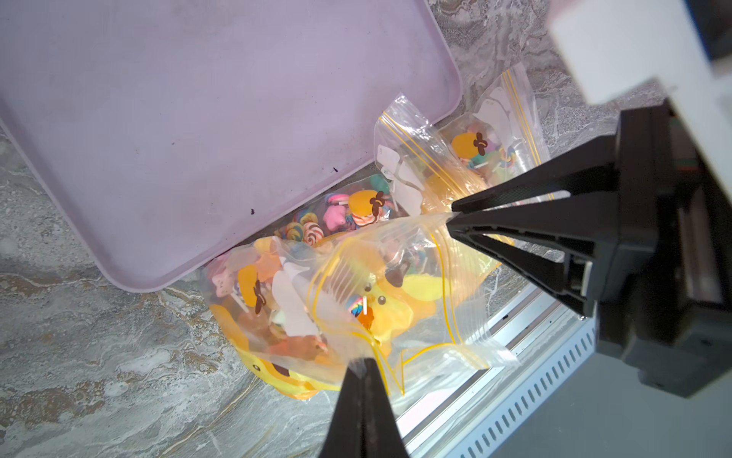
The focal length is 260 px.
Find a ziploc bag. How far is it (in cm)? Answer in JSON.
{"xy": [428, 177], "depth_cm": 22.8}
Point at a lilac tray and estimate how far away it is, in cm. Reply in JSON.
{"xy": [184, 116], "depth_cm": 23.0}
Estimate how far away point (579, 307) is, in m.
0.13
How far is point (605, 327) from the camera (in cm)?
11.3
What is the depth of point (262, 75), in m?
0.24
